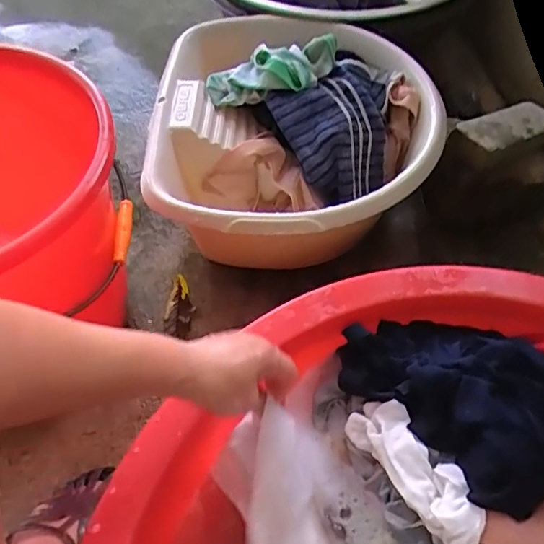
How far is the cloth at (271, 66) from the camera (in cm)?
77.3
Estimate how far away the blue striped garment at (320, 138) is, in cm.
77.0
